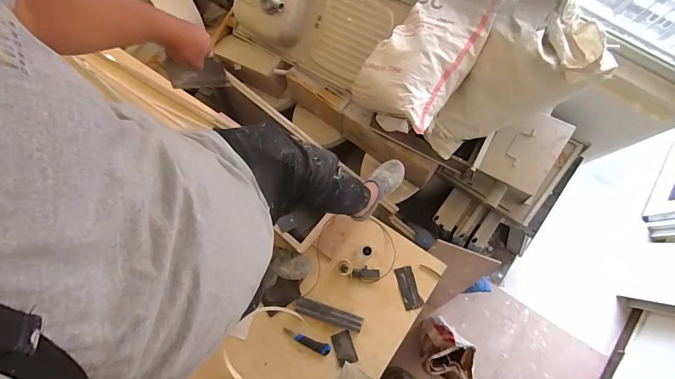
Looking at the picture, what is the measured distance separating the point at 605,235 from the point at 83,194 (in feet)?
9.010

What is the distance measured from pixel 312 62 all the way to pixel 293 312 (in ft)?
3.540

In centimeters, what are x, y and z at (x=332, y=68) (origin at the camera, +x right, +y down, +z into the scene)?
(-2.3, -54.2, 155.3)

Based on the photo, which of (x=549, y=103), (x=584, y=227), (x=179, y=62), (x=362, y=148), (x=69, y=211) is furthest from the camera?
(x=584, y=227)

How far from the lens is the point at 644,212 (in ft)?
6.910

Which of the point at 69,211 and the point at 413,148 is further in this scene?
the point at 413,148

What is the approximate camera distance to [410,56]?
3.879 feet

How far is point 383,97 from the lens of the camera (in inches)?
48.78

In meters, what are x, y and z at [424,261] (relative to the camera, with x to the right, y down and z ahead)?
(0.328, 0.270, 1.301)

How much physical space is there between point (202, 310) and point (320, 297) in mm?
1017

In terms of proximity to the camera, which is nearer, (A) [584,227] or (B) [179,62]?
(B) [179,62]

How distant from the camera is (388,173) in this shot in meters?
1.202

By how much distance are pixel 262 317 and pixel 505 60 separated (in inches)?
49.13

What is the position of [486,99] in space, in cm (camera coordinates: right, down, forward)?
(53.4, -32.3, 124.1)

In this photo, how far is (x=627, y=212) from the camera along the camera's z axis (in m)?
2.182

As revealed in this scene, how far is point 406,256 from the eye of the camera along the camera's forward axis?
130.5 cm

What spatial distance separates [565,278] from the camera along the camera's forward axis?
224.5 centimetres

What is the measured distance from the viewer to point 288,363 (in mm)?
1233

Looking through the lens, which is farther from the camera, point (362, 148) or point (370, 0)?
point (362, 148)

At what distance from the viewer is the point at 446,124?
1323 millimetres

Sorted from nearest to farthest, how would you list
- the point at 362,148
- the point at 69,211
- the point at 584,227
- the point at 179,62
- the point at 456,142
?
the point at 69,211, the point at 179,62, the point at 456,142, the point at 362,148, the point at 584,227

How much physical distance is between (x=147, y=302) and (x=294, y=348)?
3.674ft

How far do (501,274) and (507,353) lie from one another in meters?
0.434
